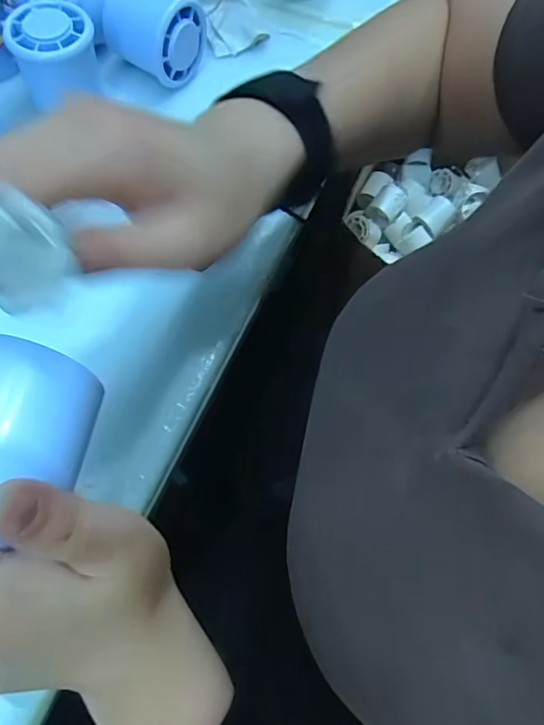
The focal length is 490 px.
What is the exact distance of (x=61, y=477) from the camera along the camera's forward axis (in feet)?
0.452

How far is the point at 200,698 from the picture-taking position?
16.2cm

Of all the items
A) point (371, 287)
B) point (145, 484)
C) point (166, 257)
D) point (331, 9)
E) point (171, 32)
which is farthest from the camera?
point (331, 9)

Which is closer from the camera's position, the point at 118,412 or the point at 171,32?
the point at 118,412

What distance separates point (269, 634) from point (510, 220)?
1.543 feet

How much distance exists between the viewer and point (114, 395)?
0.889ft

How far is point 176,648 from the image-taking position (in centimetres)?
16.2

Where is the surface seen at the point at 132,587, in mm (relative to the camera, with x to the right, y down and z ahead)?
(-44, 70, 145)

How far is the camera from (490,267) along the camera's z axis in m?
0.178

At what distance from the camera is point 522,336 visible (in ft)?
0.476

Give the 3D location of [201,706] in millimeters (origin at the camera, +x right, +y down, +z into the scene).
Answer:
(-25, 118, 162)

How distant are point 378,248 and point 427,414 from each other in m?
0.788

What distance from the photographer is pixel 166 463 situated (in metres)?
0.278

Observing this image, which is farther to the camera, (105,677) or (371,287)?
(371,287)

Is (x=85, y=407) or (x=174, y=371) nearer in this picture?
(x=85, y=407)

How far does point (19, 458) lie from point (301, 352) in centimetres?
41.1

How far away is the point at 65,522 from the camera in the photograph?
12.1cm

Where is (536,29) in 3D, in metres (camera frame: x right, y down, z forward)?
(0.103, -0.130, 0.205)

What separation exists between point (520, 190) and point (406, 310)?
0.059 meters

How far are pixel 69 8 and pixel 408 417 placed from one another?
340 millimetres

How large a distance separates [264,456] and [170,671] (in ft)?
1.291

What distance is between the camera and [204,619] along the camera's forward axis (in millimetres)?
495

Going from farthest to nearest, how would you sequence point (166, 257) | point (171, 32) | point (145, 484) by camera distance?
1. point (171, 32)
2. point (145, 484)
3. point (166, 257)
